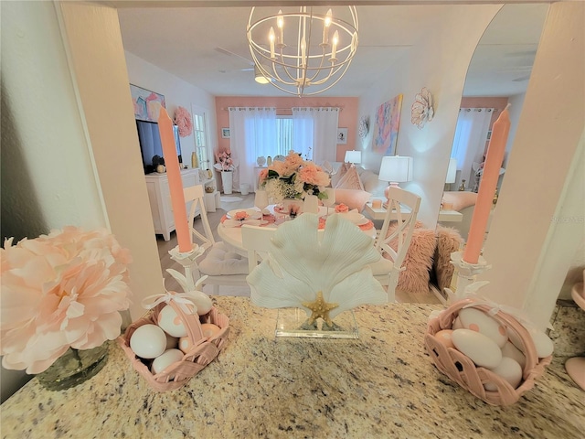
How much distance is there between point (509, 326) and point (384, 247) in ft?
4.04

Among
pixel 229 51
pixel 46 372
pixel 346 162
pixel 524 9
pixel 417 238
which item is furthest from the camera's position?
pixel 346 162

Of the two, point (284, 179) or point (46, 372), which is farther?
point (284, 179)

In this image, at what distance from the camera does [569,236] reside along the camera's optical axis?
1.40 feet

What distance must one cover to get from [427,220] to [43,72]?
7.94 feet

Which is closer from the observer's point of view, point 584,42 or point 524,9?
point 584,42

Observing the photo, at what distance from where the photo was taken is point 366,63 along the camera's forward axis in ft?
10.6

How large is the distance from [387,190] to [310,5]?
8.01 ft

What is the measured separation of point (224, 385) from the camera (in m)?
0.40

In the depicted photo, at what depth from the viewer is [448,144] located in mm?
1820

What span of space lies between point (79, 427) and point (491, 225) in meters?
0.84

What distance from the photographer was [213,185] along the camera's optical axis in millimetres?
4801

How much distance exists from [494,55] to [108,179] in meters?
2.05

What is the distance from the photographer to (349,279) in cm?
43

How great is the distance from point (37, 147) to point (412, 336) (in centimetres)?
82

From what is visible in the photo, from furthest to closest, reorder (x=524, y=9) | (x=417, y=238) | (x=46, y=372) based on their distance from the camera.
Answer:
(x=417, y=238)
(x=524, y=9)
(x=46, y=372)

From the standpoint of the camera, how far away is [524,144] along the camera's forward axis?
0.48 m

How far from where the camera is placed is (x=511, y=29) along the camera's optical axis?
1312 mm

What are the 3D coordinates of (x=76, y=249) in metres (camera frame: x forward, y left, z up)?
(0.36, 0.33, -0.05)

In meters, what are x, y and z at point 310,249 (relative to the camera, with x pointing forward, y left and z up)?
(0.39, -0.03, -0.05)

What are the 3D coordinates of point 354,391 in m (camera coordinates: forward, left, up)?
(0.39, -0.10, -0.28)

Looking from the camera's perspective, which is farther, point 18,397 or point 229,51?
point 229,51

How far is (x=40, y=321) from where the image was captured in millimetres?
315
